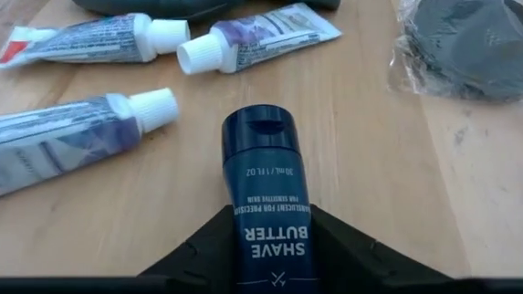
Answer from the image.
How about the cap at (153,104), does it exceed 0.93cm across? (yes/no)
Answer:
Yes
How far does the camera sit from the cap at (153,104)? [cm]
Answer:
13.1cm.
Please tell me the depth of the dark blue tube as seen from the camera. [cm]
Answer:
It's about 7.8cm away.
